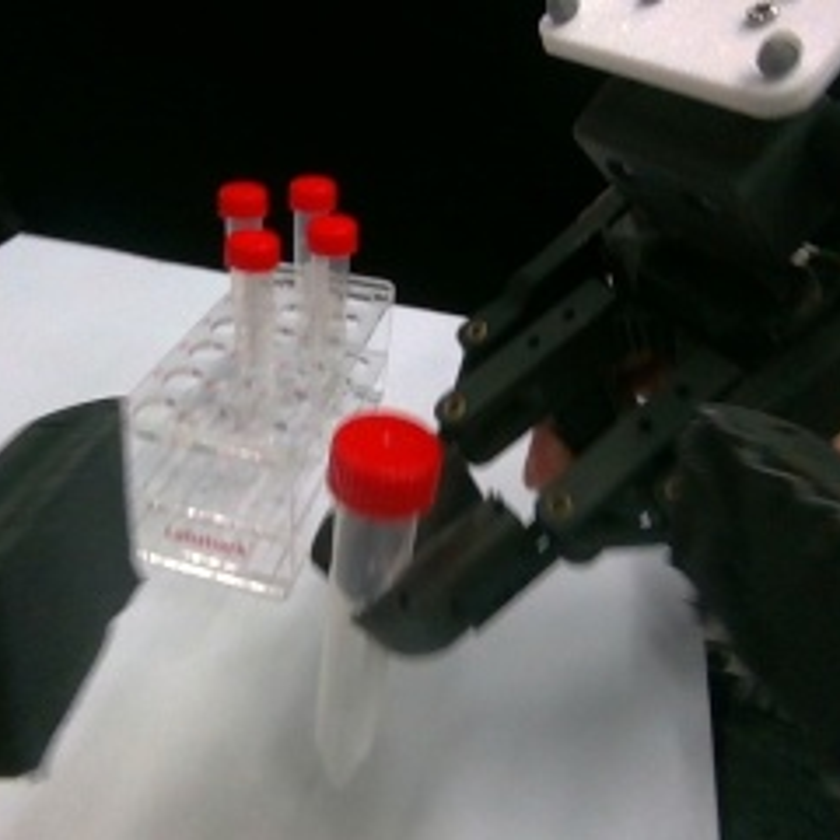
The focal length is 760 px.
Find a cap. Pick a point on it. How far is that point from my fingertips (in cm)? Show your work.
Where the fingertips would meet: pixel (397, 472), depth ~ 11.4 cm
Cap: pixel (386, 446), depth ~ 14.5 cm
Forward = object depth - fingertip depth = 14.5 - 11.4 = 3.1 cm
Right of the fingertips ~ 0.1 cm
Down from the fingertips ~ -0.3 cm
Distance = sqrt(forward**2 + right**2 + down**2) = sqrt(3.1**2 + 0.1**2 + (-0.3)**2) = 3.1 cm
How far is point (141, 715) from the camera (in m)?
0.271
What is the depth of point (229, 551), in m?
0.328
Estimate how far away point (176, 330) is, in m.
0.493
